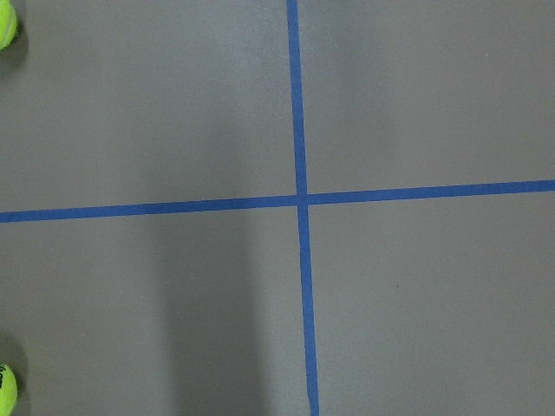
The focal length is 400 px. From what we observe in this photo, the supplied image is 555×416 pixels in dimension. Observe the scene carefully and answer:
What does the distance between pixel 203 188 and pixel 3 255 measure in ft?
0.678

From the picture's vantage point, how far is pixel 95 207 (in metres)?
0.384

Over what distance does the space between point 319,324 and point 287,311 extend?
32 millimetres

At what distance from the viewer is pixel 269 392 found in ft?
1.227

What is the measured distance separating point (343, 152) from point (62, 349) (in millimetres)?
328

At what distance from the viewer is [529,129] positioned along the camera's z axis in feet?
1.200

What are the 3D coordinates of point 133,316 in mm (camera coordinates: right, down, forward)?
(-137, 105, 381)

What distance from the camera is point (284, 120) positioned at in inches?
14.85

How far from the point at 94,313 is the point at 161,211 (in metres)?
0.118

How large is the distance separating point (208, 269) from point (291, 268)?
0.079 meters

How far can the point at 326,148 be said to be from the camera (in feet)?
1.230

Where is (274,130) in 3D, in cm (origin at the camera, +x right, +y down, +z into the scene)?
(-0.3, -7.2, 37.8)

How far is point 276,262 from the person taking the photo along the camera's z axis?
37.6cm

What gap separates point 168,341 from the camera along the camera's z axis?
1.244 ft

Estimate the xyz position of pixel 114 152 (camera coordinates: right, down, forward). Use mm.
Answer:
(-157, -52, 385)

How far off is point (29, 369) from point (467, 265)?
0.427 metres

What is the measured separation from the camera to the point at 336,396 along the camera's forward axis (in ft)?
1.217

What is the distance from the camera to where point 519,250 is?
1.197ft
